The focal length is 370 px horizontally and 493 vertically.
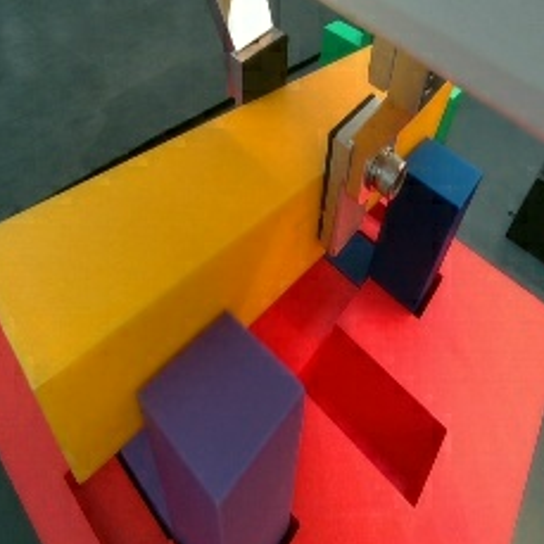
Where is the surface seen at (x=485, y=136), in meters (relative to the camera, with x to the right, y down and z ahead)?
(0.248, -0.118, 0.425)

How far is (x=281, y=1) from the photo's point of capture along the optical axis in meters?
0.434

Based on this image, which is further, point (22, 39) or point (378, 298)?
point (22, 39)

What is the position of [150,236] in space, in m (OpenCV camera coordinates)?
(-0.029, -0.006, 0.090)

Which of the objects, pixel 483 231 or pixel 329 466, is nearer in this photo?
pixel 329 466

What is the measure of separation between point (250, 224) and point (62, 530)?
105 millimetres

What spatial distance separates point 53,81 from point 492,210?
1.279 feet

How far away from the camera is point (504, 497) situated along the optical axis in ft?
0.492

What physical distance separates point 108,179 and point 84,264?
25 mm

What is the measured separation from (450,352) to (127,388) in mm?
158

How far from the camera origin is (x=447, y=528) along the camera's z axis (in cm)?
14.2

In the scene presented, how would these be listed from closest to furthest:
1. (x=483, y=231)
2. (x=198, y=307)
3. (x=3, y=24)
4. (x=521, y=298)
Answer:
(x=198, y=307), (x=521, y=298), (x=3, y=24), (x=483, y=231)

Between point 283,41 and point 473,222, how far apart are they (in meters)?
0.272

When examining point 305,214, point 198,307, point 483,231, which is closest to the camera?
point 198,307

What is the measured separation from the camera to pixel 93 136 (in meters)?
0.302

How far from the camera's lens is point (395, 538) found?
138 mm

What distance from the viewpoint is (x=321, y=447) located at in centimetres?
15.4

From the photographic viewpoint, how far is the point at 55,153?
0.285 m

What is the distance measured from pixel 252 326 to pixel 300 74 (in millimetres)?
338

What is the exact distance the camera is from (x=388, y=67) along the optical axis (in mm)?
98

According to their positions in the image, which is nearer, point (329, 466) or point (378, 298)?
point (329, 466)

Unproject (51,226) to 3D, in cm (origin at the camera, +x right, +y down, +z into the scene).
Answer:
(-5.3, -0.8, 8.8)

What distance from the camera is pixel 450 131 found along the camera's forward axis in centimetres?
42.2
